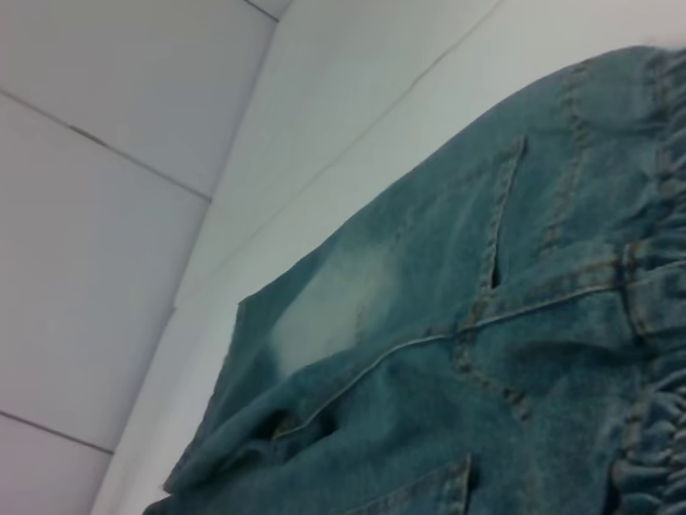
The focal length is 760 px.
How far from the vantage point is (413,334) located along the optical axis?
33.2cm

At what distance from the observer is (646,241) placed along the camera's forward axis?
0.801 feet

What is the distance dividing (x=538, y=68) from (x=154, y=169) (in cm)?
78.0

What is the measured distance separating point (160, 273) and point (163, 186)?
0.436 ft

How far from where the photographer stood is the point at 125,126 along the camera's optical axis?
1.107 meters

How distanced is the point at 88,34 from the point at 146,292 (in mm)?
396

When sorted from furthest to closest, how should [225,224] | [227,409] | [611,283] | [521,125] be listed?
[225,224] > [227,409] > [521,125] > [611,283]

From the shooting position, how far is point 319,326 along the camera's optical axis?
52.1 centimetres

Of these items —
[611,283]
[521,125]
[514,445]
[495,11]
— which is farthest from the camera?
[495,11]

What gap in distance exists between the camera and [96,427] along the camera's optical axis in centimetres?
95.3

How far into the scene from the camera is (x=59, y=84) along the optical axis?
1074 millimetres

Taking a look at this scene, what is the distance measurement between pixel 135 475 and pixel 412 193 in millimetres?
492

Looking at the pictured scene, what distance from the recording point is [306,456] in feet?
1.358

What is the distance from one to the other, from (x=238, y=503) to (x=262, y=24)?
3.240ft

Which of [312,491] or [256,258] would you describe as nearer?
[312,491]

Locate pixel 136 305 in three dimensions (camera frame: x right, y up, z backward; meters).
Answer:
(-0.278, -0.065, -1.029)

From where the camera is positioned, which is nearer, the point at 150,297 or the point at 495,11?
the point at 495,11

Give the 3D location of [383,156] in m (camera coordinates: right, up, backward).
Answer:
(0.031, 0.077, -0.586)

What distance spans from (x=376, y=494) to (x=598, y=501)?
0.143 meters

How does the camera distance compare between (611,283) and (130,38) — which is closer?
(611,283)

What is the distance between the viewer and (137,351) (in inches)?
39.77

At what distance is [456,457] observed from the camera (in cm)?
31.6

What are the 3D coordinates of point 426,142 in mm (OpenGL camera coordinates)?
(57, 79, -525)
